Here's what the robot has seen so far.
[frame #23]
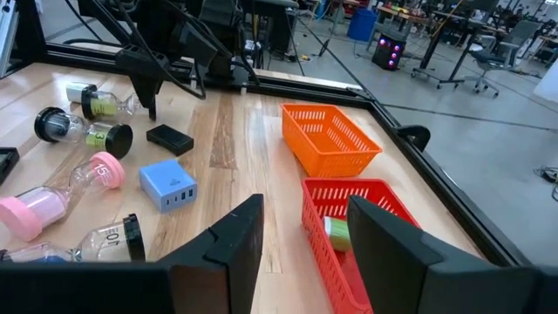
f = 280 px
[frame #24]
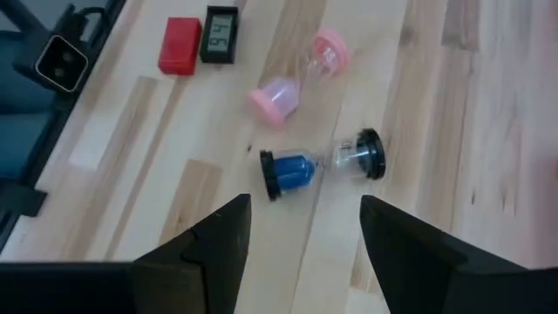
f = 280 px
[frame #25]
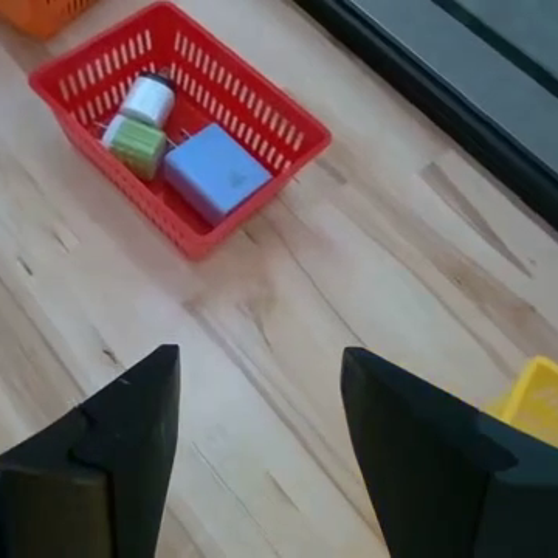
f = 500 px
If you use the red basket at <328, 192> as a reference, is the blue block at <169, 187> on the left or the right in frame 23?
left
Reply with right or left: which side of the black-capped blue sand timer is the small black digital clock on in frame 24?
left
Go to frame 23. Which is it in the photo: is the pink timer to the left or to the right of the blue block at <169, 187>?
left
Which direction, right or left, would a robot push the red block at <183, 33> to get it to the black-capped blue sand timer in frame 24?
right
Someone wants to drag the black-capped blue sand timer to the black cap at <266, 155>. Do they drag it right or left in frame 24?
left
